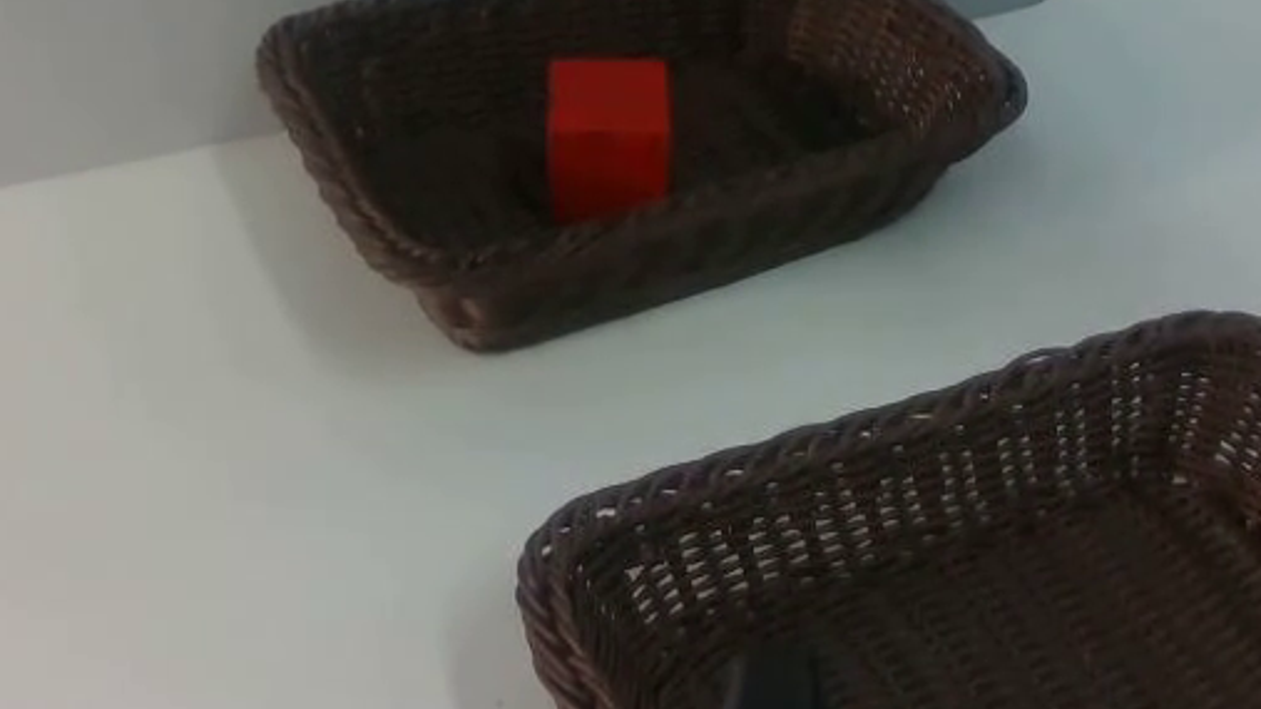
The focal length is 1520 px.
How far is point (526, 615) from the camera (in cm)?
44.6
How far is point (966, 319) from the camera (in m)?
0.64
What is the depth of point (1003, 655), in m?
0.50
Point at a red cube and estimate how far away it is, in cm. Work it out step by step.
Position in the image: (605, 103)
Edge pixels: (548, 141), (670, 141)
Apparent size = 670 − 548 = 122 px
Real size ≈ 4.9 cm
Distance from the camera = focal length × real size ÷ apparent size = 1520 × 4.9 ÷ 122 = 61.0 cm
